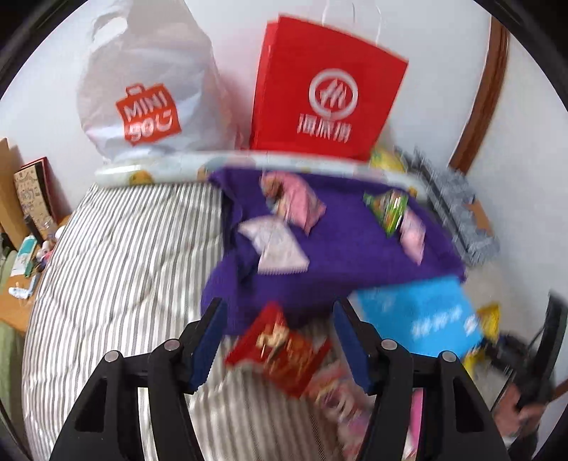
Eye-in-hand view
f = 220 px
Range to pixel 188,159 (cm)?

About 26.8cm

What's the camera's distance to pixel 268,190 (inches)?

About 9.6in

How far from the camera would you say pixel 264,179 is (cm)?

About 24.2cm

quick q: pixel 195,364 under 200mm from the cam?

Yes

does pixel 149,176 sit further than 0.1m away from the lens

Yes

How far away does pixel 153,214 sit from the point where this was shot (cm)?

About 24.5cm

